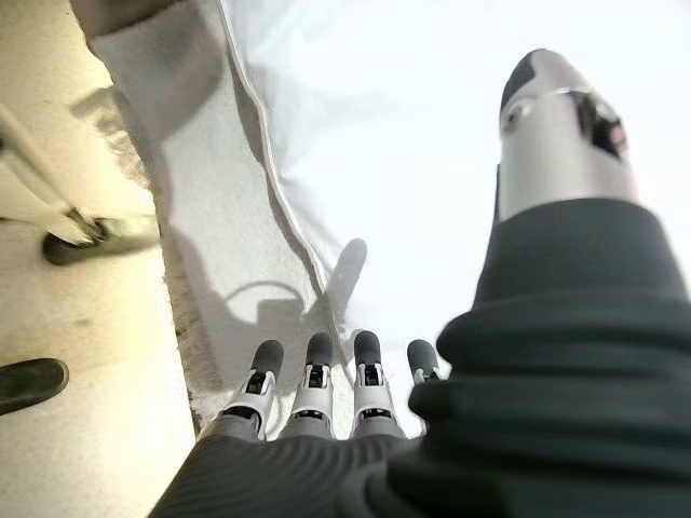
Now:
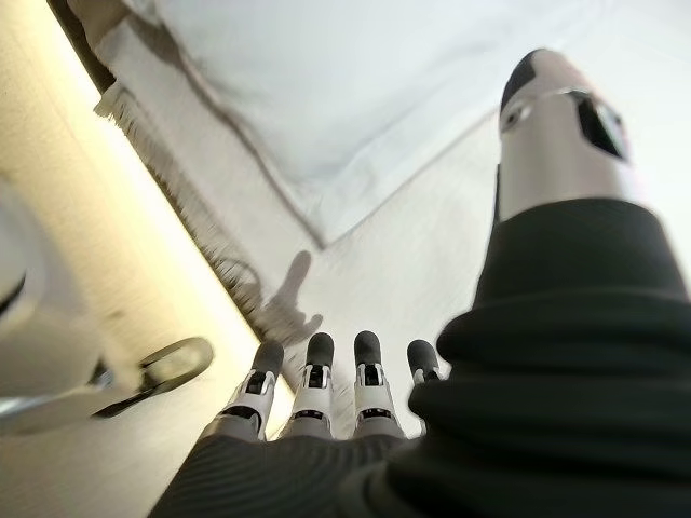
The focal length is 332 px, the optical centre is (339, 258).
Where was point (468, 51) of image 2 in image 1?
[481, 181]
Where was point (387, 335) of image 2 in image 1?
hidden
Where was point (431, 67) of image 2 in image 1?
[432, 191]
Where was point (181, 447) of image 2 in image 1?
[87, 502]
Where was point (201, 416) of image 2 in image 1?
[120, 472]
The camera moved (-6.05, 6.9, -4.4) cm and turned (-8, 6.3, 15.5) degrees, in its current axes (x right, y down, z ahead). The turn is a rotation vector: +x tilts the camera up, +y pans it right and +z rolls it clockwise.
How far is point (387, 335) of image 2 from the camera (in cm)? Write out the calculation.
Same point in image 1: hidden, so can't triangulate
Depth by eye ≈ 35.2 cm
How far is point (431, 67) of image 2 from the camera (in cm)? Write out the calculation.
Same point in image 1: (432, 191)
Lens distortion: small
With the camera's turn undone = (432, 191) rotated by (8, -6.3, -15.5) degrees = (369, 125)
Shift in x = 369 - 431 = -62 px
Pixels from centre = 369 - 339 = 30 px
Depth = (focal length × move right - pixels from centre × move ahead) / shift = (332 × (-6.05) - 30 × (-4.4)) / (-62) = (-2008.6 - (-132)) / (-62) = -1876.6 / (-62) = 30.3 cm
